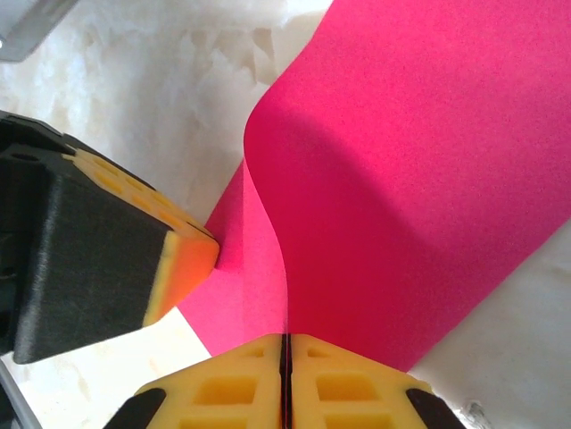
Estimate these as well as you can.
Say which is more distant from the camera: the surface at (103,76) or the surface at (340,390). The surface at (103,76) sits farther back.
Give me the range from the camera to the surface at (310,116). Estimated at 12.1 cm.
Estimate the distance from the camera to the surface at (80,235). Looks like 9.6 cm.
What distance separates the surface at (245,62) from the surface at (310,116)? 4.0 cm or so.
